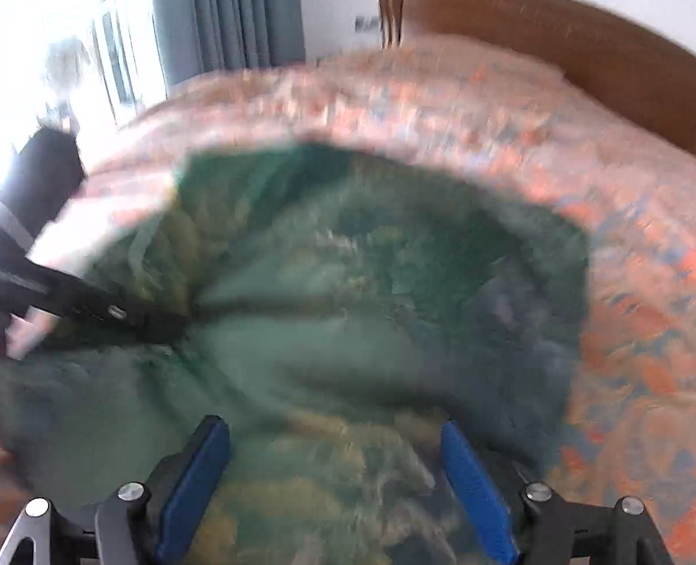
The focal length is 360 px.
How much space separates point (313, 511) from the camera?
136 mm

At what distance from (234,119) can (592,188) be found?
0.630m

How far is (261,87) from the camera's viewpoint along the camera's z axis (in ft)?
2.609

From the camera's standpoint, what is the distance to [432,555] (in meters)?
0.119

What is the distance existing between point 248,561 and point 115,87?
2612 mm

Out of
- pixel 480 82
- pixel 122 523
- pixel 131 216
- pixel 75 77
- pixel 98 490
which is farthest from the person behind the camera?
pixel 75 77

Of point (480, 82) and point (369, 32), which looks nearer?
point (480, 82)

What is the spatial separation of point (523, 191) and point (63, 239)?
21.40 inches

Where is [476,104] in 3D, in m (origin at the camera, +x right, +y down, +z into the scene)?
(0.319, -0.449, 0.767)

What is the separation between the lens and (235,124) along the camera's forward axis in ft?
1.930

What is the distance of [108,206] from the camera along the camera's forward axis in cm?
36.7

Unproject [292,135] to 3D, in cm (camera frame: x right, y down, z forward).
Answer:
(-8.6, -23.8, 53.4)

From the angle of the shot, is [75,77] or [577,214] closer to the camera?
[577,214]

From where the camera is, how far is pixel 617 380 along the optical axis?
178mm

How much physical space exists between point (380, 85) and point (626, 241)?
761 millimetres

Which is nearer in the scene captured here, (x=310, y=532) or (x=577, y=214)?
(x=310, y=532)

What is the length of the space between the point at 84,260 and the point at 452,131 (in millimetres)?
554

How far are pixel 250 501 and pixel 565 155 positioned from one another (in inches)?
28.45

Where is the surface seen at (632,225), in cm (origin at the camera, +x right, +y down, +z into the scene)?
(38.2, -9.0, 36.1)

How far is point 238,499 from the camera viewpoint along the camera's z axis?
0.451ft

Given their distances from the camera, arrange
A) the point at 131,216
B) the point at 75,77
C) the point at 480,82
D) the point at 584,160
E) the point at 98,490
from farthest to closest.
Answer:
the point at 75,77 > the point at 480,82 > the point at 584,160 > the point at 131,216 > the point at 98,490

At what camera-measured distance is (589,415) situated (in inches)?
6.47

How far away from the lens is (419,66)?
3.769ft
